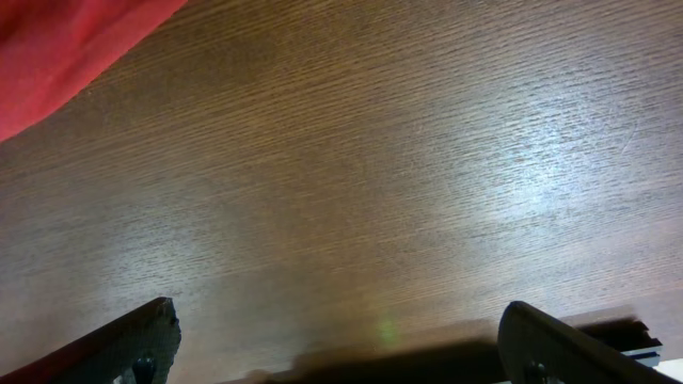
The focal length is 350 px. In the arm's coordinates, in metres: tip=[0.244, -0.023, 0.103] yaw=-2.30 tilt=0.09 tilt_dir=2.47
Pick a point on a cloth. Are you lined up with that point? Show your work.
Cloth: at (65, 36)
Going straight down, the gripper lands at: (338, 152)
Offset right in the image ≈ -0.128 m
Offset up in the image ≈ 0.060 m
Image right, in the arm's axes = (cos(yaw), sin(yaw)) = (cos(-2.30), sin(-2.30)) = (-0.666, -0.746)
Image up, in the arm's axes = (-sin(yaw), cos(yaw)) = (0.746, -0.666)
Move = offset right * image right + offset up * image up = -0.128 * (-0.666, -0.746) + 0.060 * (0.746, -0.666) = (0.130, 0.056) m
New position = tip + move = (0.244, -0.023) + (0.130, 0.056) = (0.374, 0.033) m
Distance to move = sqrt(0.130^2 + 0.056^2) = 0.142 m
Lined up (within 0.02 m)? 0.142 >= 0.02, so no
